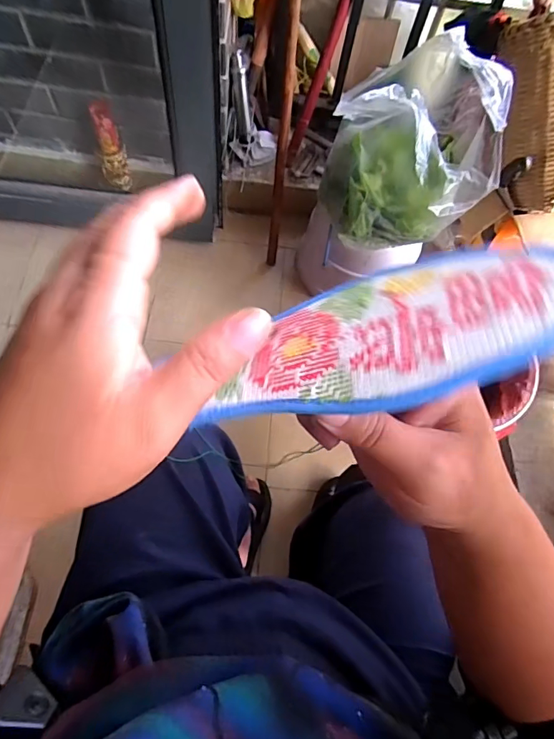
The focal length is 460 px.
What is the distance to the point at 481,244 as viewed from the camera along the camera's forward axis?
103.7cm

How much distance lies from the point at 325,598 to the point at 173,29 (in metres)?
0.812

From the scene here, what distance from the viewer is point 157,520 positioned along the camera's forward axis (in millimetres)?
420

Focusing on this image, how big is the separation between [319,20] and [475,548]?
49.65 inches

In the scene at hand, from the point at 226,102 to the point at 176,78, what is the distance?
0.277 m

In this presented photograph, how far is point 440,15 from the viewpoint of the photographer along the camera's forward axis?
107.2 centimetres

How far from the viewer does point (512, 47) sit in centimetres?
82.0

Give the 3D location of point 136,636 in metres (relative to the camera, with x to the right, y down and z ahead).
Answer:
(-0.092, 0.175, 0.302)

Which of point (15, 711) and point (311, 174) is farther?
point (311, 174)

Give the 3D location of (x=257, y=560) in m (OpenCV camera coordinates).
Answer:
(-0.039, 0.376, 0.909)

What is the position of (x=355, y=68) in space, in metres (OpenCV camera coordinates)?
(0.194, -0.748, 1.149)

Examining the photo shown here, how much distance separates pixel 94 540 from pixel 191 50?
743 mm

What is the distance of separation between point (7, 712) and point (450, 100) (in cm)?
102.7

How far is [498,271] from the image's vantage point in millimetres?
181

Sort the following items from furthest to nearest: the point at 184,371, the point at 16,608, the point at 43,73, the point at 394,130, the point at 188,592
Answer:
the point at 43,73
the point at 394,130
the point at 16,608
the point at 188,592
the point at 184,371

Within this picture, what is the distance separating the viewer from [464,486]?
20.0 centimetres

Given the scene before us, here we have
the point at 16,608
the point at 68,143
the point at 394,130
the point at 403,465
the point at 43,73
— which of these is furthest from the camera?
the point at 68,143

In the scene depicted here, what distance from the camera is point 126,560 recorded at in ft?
1.343

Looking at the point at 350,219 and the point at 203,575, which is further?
the point at 350,219

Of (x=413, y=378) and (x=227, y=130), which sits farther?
(x=227, y=130)

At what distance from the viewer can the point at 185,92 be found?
80.9cm

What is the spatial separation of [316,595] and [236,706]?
7.26 inches

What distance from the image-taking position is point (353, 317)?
0.204m
